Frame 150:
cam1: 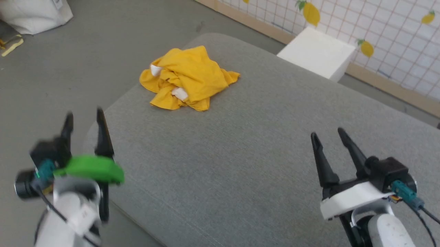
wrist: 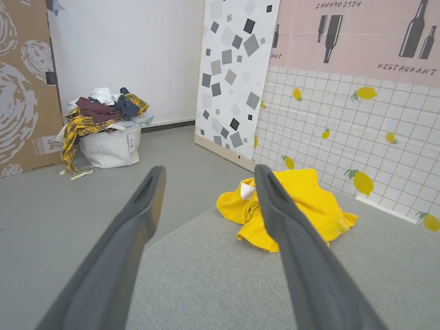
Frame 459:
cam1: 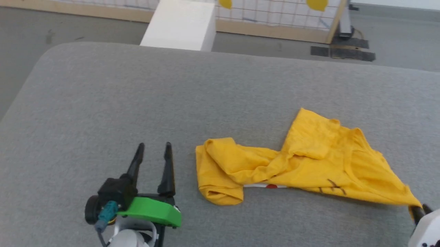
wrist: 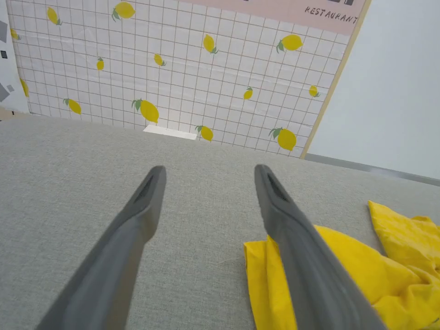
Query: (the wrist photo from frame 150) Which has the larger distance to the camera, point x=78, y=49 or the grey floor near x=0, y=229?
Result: point x=78, y=49
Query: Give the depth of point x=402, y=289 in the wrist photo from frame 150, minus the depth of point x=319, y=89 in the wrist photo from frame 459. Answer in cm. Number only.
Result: -53.0
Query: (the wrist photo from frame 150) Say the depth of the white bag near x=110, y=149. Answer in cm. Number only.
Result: 125.0
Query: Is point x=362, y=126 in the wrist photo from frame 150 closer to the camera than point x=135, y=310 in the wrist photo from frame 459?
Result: no
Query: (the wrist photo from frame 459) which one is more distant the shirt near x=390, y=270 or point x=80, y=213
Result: point x=80, y=213
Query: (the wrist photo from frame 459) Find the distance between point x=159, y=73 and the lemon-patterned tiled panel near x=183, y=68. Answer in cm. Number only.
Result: 10.2
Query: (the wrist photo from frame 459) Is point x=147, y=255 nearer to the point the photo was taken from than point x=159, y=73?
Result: yes
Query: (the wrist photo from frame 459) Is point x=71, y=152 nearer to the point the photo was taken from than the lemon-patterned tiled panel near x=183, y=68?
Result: yes
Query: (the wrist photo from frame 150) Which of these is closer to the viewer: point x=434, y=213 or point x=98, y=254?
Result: point x=98, y=254
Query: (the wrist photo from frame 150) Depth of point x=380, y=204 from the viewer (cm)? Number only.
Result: 97.5
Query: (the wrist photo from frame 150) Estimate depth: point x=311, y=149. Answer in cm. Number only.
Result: 112.3
